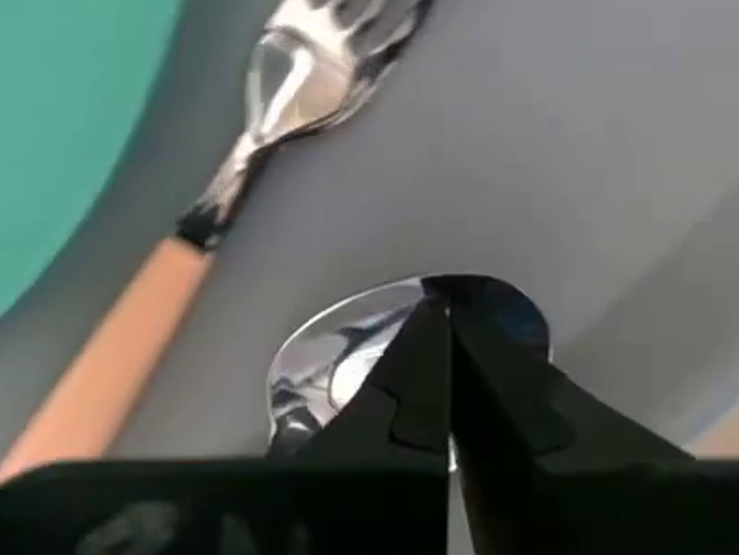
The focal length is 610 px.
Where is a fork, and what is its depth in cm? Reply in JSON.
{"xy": [335, 45], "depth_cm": 11.8}
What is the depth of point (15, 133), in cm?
10.9
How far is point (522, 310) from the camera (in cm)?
12.8
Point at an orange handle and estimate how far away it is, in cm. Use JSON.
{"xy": [75, 423], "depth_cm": 12.5}
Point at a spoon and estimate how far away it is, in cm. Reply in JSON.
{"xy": [332, 351], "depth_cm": 13.0}
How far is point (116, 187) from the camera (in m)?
0.124
